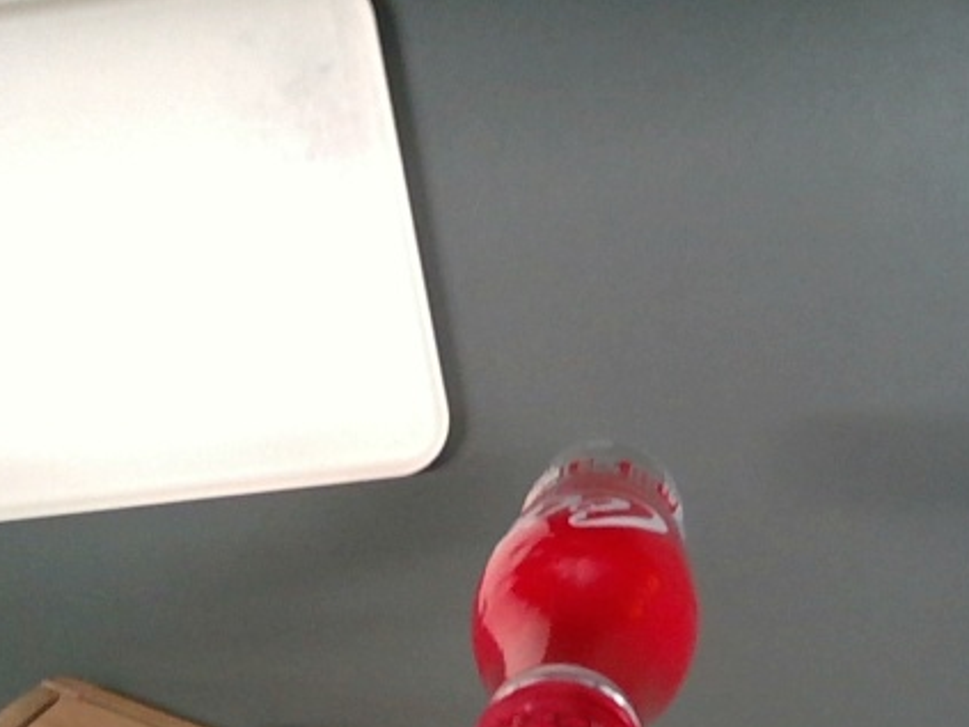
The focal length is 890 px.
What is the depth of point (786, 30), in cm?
43.1
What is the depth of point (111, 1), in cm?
43.5
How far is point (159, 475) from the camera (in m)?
0.515
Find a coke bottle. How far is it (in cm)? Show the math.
Location: (587, 599)
Endpoints: (474, 630), (674, 696)
Span in pixels = sqrt((674 - 474)^2 + (696 - 630)^2) = 211 px
Real span: about 4.5 cm
Distance = focal length * real span / span in pixels = 890 * 4.5 / 211 = 19.0 cm
